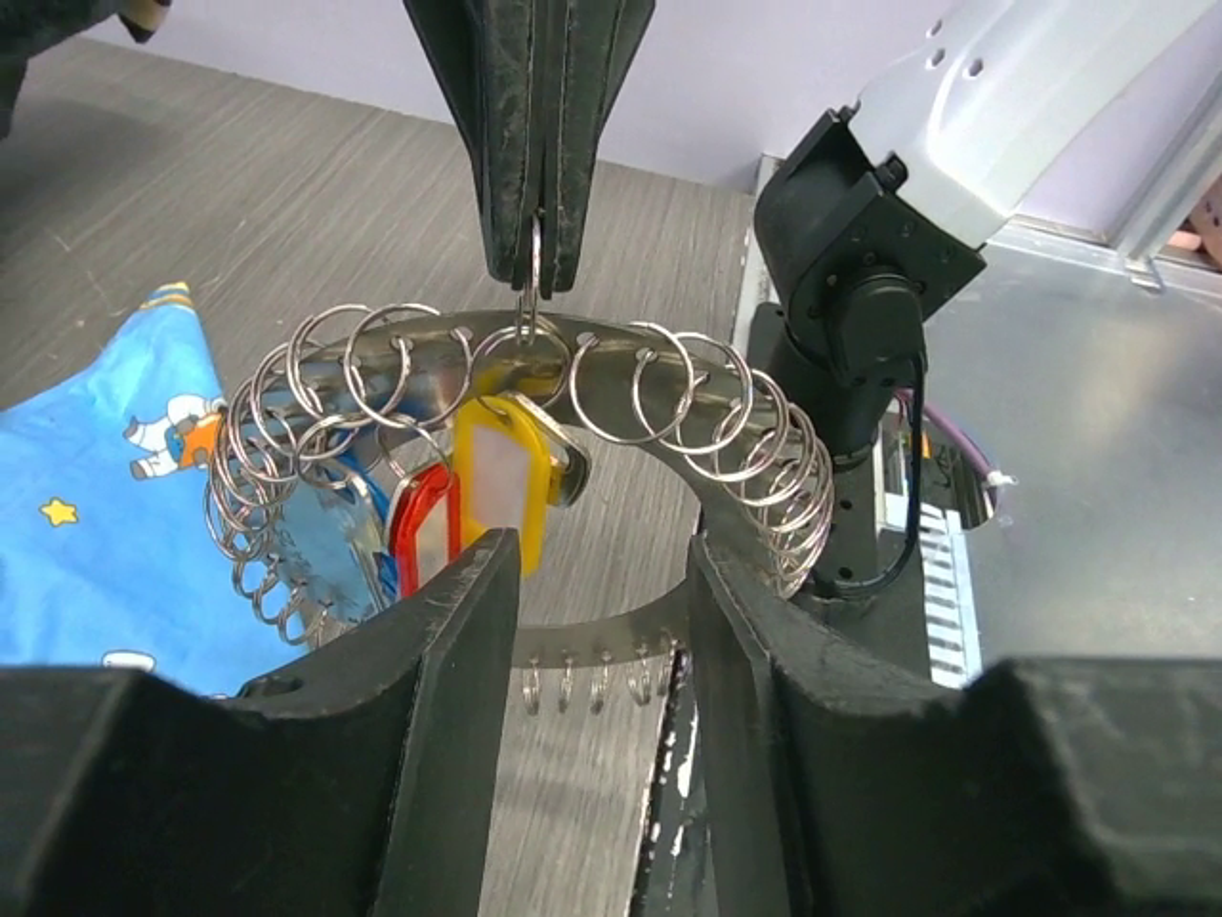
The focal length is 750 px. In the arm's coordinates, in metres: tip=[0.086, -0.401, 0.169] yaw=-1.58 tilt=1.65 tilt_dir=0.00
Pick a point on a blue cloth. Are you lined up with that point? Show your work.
Blue cloth: pixel (111, 568)
Spot straight below the gripper: (552, 816)
Offset right in the image: about -0.168 m
Offset up in the image: about 0.069 m
Image right, in the arm's axes = (cos(yaw), sin(yaw)) = (cos(-1.58), sin(-1.58)) = (-0.009, -1.000)
Image up, in the arm's axes = (-sin(yaw), cos(yaw)) = (1.000, -0.009)
Move = offset right * image right + offset up * image up = -0.168 * (-0.009, -1.000) + 0.069 * (1.000, -0.009) = (0.071, 0.167) m
Target = tip + move = (0.086, -0.401) + (0.071, 0.167) = (0.157, -0.234) m
Distance to move = sqrt(0.071^2 + 0.167^2) = 0.181 m
Lined up (within 0.02 m)? 0.181 >= 0.02, so no
